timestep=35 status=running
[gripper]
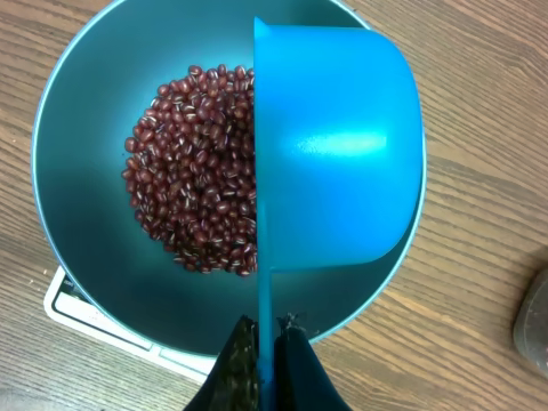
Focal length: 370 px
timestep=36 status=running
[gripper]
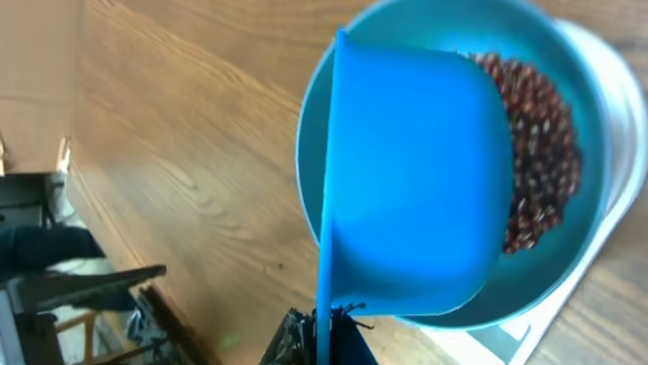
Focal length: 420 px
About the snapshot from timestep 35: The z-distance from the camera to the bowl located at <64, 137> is 160 millimetres.
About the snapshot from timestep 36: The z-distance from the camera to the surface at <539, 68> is 214 millimetres.
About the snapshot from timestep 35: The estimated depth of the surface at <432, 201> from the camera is 280 millimetres.
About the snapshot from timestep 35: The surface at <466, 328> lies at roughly 289 millimetres from the camera.
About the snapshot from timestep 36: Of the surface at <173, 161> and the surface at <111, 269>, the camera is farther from the surface at <111, 269>.
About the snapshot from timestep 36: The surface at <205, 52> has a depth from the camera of 503 millimetres.
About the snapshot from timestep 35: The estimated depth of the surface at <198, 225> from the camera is 200 millimetres.
